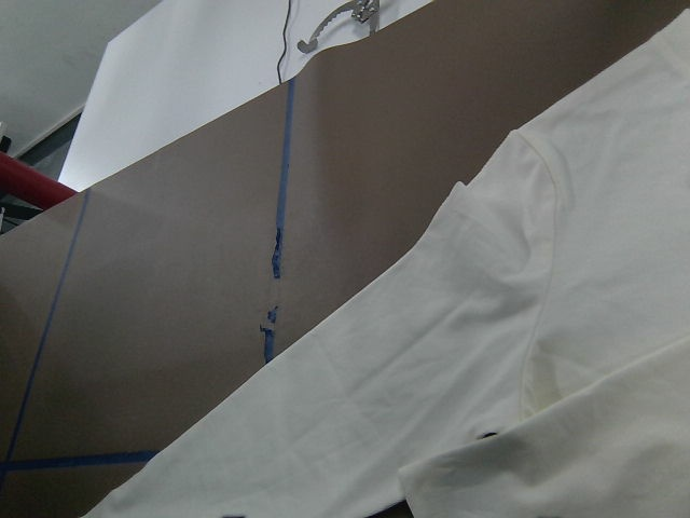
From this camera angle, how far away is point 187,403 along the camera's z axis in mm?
453

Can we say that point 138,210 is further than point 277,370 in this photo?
Yes

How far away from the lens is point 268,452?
381mm

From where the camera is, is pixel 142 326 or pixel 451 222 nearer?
pixel 451 222

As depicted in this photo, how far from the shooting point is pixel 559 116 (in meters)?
0.36

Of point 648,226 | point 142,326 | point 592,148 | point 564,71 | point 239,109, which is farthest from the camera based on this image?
point 239,109

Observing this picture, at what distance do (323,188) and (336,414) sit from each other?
209mm

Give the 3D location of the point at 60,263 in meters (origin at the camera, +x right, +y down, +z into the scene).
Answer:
(-0.411, 0.009, 0.717)

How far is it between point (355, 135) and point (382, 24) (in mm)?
290

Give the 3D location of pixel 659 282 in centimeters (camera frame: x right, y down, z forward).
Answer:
(17.4, 1.4, 27.7)

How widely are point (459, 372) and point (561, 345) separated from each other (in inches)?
2.52

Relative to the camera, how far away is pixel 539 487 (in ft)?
0.89

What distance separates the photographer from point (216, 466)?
404 millimetres

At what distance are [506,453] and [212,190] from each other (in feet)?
1.38

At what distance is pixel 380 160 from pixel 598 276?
0.693ft

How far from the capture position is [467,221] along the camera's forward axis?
363 millimetres

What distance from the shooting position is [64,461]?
522mm

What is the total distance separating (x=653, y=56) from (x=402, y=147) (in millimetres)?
190

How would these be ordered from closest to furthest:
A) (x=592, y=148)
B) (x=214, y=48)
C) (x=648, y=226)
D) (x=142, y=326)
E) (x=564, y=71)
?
(x=648, y=226) → (x=592, y=148) → (x=564, y=71) → (x=142, y=326) → (x=214, y=48)

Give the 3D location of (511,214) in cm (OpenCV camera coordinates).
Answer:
(11.4, -3.0, 34.6)

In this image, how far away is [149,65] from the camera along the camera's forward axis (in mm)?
1118

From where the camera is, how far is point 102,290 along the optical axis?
618mm

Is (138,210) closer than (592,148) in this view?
No
